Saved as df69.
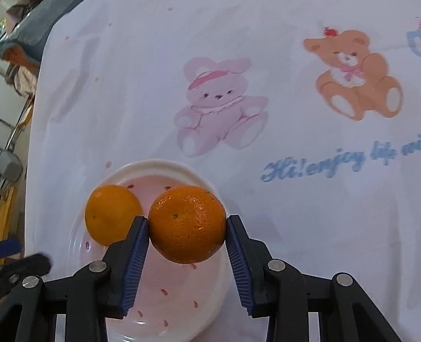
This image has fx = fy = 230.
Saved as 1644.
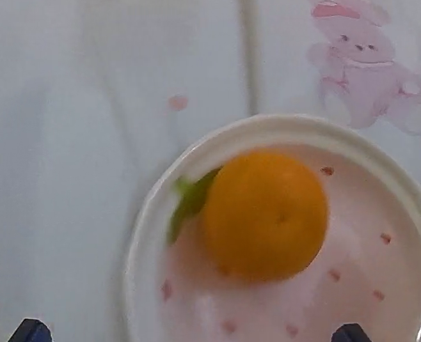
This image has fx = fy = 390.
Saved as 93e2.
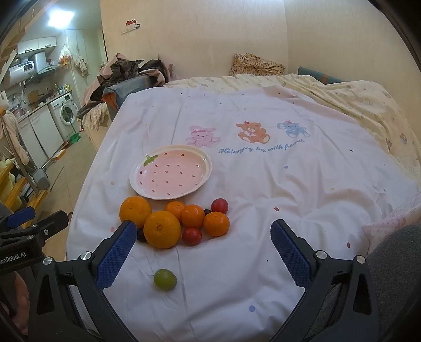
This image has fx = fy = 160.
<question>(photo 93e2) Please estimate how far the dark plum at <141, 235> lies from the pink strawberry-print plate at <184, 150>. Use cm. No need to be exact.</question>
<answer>Straight line: 26 cm.</answer>
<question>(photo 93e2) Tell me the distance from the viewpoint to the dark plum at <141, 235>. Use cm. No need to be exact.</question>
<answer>I'd say 25 cm.</answer>
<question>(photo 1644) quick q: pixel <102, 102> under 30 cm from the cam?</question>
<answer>yes</answer>
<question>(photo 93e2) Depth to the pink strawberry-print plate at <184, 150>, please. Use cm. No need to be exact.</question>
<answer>Close to 44 cm.</answer>
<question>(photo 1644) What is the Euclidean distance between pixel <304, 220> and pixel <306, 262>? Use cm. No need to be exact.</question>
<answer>About 2 cm, straight-line.</answer>
